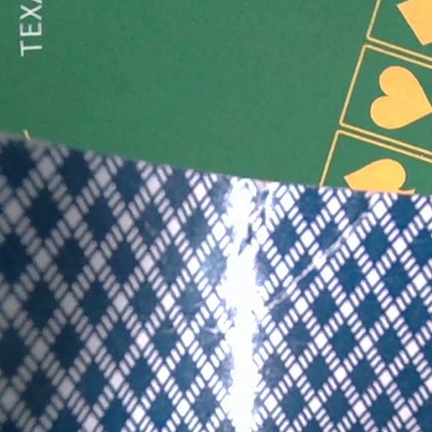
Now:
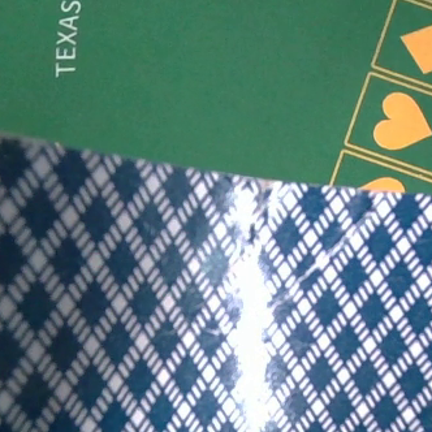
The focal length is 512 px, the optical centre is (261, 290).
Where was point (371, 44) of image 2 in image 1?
[365, 14]
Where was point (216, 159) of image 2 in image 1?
[200, 142]
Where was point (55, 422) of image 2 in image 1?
moved
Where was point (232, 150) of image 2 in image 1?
[218, 133]
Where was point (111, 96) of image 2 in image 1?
[83, 77]
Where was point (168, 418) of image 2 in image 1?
moved
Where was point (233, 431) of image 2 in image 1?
moved
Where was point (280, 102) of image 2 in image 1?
[269, 79]
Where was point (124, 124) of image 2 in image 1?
[99, 107]
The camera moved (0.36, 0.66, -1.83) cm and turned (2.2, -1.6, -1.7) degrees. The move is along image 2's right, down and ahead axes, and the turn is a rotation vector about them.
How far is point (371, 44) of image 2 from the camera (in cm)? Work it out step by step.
Same point in image 1: (365, 14)
Lens distortion: small
Corrected for the turn = (365, 14) rotated by (-2.2, 1.6, 1.7) degrees = (386, 41)
Disparity in x = 386 - 371 = 15 px
Pixels from centre = 386 - 261 = 125 px
Depth = (focal length · move right - pixels from centre · move ahead) / disparity = (512 · 0.36 - 125 · (-1.83)) / 15 = (184.32 - (-228.75)) / 15 = 413.07 / 15 = 27.5 cm
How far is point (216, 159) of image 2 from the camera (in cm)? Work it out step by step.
Same point in image 1: (200, 142)
Lens distortion: small
Corrected for the turn = (200, 142) rotated by (-2.2, 1.6, 1.7) degrees = (219, 162)
Disparity in x = 219 - 216 = 3 px, too small to triangulate
Depth ≈ 27.0 cm
